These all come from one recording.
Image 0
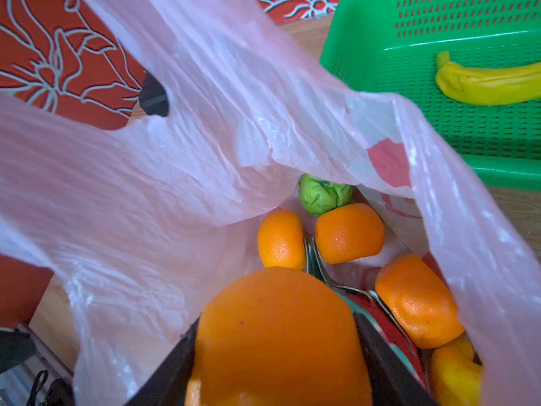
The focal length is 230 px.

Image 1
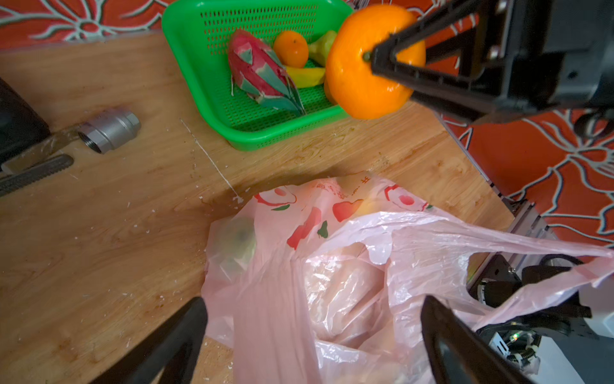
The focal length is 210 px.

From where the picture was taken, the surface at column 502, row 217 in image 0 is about 7 centimeters away.
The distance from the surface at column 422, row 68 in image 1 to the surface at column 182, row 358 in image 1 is 19 centimeters.
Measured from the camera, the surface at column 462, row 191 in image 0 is 7 centimeters away.
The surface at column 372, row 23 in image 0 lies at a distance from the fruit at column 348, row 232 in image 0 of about 29 centimeters.
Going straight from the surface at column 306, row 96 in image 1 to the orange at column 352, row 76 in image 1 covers 33 centimeters.
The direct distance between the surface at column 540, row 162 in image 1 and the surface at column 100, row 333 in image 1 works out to 87 centimeters.
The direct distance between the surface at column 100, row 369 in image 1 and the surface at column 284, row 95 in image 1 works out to 43 centimeters.
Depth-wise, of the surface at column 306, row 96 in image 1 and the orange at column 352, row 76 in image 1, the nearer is the orange at column 352, row 76 in image 1.
